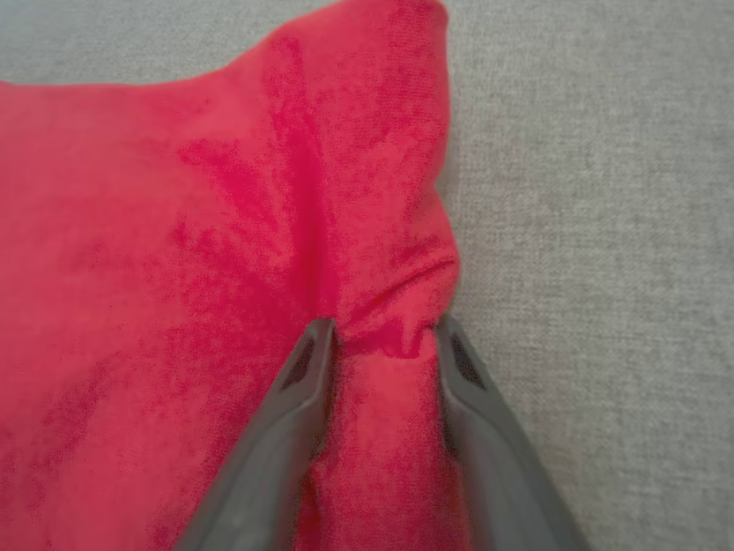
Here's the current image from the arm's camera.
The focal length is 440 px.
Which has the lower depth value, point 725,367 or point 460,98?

Point 725,367, it seems.

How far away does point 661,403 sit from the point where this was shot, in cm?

The depth is 7.9 centimetres.

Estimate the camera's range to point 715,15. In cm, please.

It's 12.6 centimetres away.

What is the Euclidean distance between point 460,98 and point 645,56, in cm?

That's roughly 5.5 centimetres.

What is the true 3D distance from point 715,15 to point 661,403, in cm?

Looks like 12.4 centimetres.

